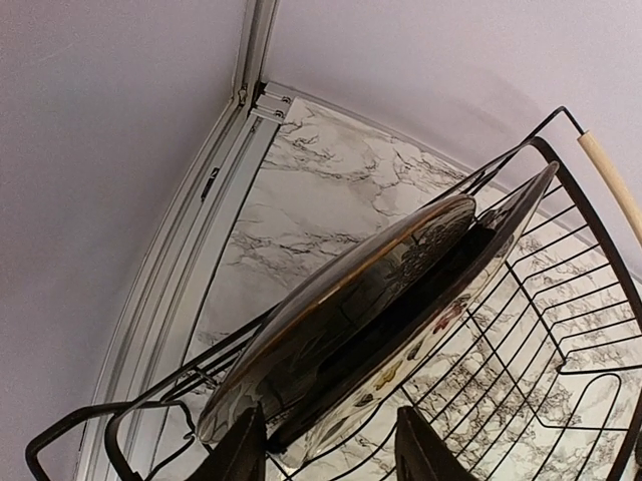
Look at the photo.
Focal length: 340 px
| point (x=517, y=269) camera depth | 42 cm |
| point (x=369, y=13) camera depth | 31 cm |
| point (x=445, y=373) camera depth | 33 cm |
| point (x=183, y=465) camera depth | 23 cm |
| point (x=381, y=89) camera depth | 40 cm |
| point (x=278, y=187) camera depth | 36 cm |
